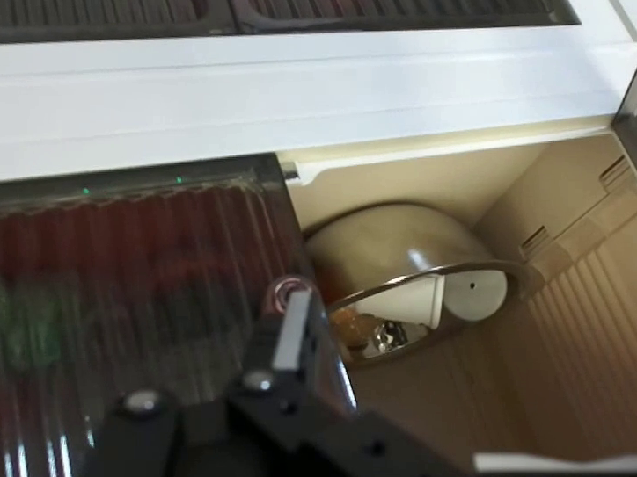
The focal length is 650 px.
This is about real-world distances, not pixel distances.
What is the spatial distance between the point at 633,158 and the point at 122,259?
0.252m

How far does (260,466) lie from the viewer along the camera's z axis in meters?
0.115

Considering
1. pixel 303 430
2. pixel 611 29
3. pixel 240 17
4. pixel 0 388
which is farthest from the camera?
pixel 611 29

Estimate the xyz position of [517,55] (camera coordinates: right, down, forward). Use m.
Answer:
(0.104, -0.096, 0.330)

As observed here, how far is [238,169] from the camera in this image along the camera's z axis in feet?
0.877

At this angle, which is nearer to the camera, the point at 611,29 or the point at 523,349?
the point at 611,29

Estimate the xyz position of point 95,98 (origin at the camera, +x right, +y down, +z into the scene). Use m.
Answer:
(-0.088, -0.056, 0.265)

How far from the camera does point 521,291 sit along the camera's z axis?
49.3cm

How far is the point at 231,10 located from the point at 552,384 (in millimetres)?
359

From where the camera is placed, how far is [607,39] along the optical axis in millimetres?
354

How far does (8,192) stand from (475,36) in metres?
0.230

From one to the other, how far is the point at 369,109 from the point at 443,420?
326 millimetres

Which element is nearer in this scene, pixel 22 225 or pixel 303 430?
pixel 303 430

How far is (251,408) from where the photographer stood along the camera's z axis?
11.0cm

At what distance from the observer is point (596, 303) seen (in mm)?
428

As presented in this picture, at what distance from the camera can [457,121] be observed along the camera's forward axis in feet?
0.990

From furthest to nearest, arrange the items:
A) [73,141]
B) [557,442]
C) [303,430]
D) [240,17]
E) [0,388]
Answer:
[557,442], [240,17], [73,141], [0,388], [303,430]

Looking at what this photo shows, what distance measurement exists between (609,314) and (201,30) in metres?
0.312

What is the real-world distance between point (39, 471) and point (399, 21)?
0.826 feet

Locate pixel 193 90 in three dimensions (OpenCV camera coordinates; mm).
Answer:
(-52, -62, 277)

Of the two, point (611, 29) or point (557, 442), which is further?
point (557, 442)

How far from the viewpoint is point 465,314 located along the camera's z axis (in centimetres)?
42.9

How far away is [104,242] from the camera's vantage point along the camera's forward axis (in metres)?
0.242
